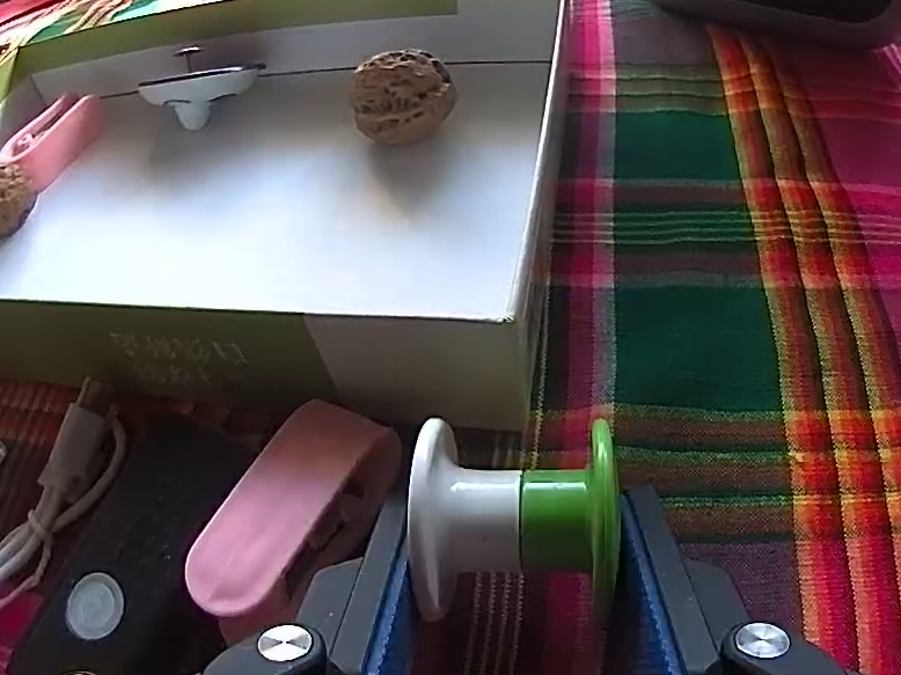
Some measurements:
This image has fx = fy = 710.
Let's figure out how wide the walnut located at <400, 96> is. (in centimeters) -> around 3.0 centimeters
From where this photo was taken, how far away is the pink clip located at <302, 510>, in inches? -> around 4.4 inches
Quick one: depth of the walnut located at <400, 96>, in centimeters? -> around 19.0 centimeters
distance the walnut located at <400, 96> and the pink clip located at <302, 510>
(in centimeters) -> around 12.3 centimeters
